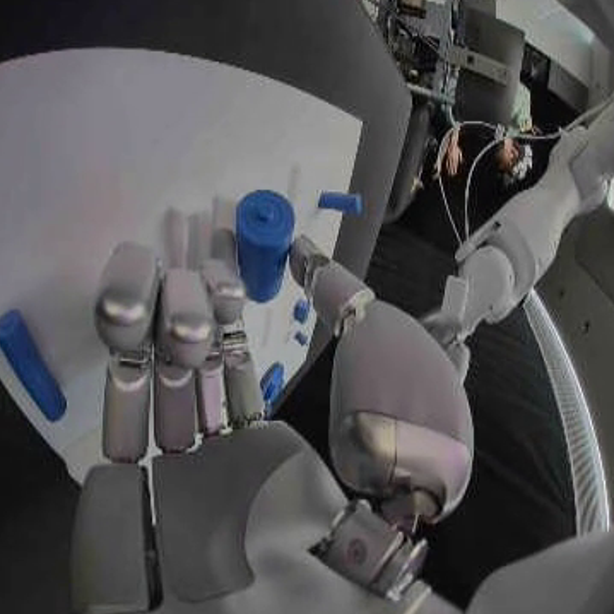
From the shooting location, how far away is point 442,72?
0.84 meters

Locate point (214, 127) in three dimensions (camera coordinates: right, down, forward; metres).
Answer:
(-0.049, -0.081, 0.106)

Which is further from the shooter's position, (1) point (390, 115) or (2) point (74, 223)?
(1) point (390, 115)

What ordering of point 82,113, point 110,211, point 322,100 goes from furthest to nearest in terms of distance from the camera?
point 322,100 > point 110,211 > point 82,113

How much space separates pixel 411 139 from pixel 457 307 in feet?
4.70

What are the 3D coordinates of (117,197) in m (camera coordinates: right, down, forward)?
(-0.084, -0.040, 0.076)

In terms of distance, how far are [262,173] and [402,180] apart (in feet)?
5.24

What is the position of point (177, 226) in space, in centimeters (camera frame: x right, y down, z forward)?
(-7.2, -3.6, 11.2)

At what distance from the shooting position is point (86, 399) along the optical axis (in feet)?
0.30

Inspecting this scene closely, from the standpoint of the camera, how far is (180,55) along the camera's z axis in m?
0.07

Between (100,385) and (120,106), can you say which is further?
(100,385)

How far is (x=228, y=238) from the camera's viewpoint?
0.15 m

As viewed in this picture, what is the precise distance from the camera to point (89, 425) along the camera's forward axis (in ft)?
0.32

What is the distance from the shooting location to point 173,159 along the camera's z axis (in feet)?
0.31

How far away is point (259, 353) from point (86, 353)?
0.650ft

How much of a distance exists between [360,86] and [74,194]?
309mm

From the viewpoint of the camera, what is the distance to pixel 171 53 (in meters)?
0.07

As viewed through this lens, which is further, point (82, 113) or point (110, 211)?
point (110, 211)

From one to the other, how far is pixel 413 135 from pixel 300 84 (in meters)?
1.53

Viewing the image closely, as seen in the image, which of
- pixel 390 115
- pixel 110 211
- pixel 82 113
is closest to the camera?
pixel 82 113

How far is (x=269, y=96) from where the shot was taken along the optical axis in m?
0.13

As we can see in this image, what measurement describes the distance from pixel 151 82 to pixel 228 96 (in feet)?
0.15

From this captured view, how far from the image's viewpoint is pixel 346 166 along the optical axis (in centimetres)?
28.5
